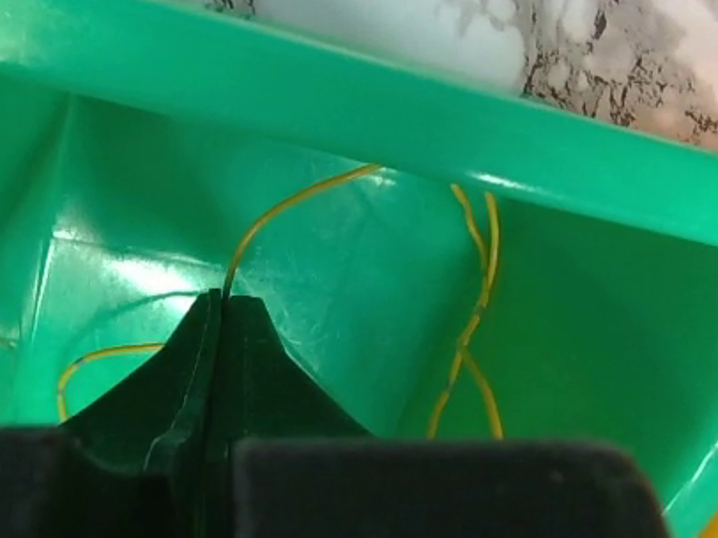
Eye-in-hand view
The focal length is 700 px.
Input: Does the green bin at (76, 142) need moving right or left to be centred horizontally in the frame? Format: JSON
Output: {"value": "right"}
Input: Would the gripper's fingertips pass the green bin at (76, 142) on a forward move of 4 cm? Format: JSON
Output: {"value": true}
